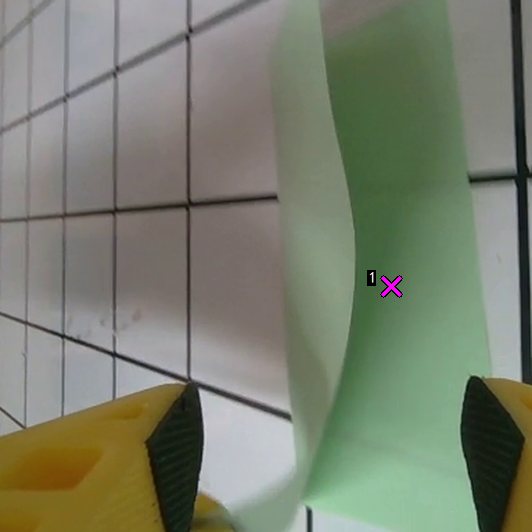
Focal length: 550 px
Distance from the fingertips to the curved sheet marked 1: 5 inches.
